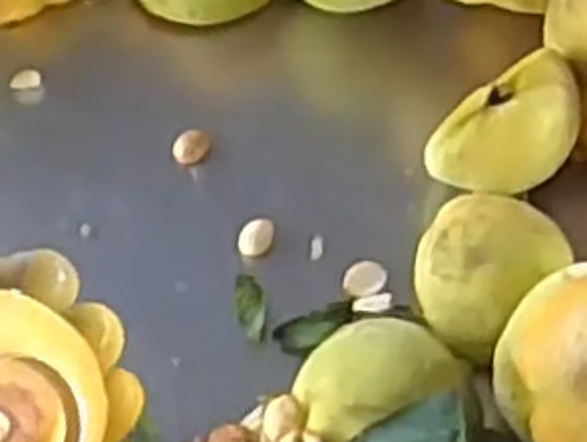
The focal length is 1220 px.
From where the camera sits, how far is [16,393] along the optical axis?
0.30 metres

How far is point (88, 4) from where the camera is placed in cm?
53.5

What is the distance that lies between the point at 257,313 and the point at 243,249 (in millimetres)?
26

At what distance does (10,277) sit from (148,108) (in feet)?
0.67

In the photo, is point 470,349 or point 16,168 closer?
point 470,349

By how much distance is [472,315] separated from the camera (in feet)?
1.34

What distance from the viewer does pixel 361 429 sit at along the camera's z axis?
0.39 meters

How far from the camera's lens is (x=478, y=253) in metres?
0.41

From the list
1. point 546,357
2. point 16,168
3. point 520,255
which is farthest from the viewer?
point 16,168

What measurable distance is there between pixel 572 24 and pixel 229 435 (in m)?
0.19

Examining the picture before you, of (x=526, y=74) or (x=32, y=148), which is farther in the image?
(x=32, y=148)

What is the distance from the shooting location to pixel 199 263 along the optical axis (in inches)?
17.92

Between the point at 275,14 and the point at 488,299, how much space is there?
18.6 centimetres

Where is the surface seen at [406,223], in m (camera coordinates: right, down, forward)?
(0.042, 0.001, 0.455)

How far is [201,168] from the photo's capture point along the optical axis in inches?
18.94

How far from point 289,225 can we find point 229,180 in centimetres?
3.4

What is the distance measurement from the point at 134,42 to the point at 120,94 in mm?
29

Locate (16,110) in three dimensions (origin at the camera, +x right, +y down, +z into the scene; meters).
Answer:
(-0.114, -0.046, 0.505)

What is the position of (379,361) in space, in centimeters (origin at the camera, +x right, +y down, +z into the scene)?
(2.8, 4.5, 39.4)

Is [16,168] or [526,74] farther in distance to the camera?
[16,168]

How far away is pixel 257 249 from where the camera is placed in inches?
17.74

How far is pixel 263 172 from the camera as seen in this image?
0.48 meters

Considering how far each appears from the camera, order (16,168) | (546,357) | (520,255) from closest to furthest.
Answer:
(546,357) → (520,255) → (16,168)
